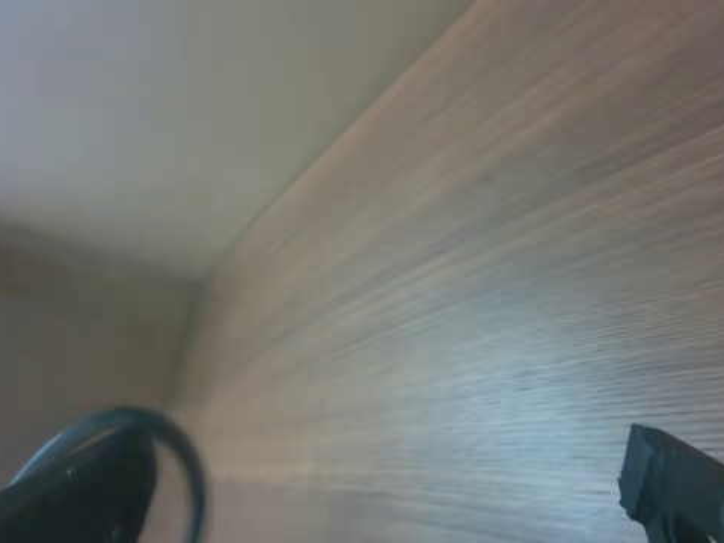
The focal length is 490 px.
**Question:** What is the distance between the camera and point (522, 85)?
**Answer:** I'd estimate 31.2 cm.

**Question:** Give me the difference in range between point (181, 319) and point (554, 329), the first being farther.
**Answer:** 77.9 cm more distance.

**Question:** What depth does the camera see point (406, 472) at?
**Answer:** That's 29.5 cm.

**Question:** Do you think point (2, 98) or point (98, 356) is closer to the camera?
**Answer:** Point (2, 98), by the look of it.

